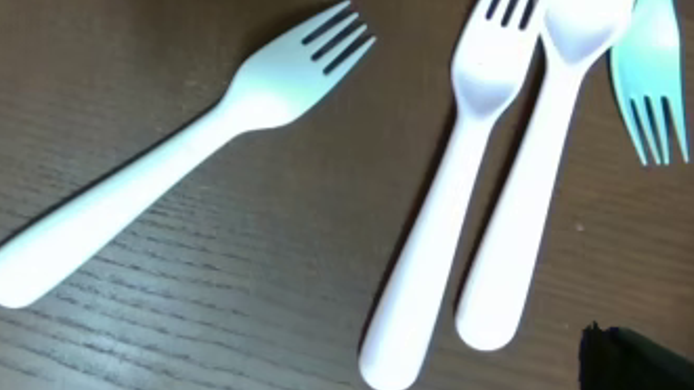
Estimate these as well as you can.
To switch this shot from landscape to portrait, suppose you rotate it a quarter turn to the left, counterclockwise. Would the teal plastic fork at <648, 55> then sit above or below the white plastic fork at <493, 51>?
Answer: above
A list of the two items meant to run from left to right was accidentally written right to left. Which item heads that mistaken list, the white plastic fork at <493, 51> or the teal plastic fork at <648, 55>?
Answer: the teal plastic fork
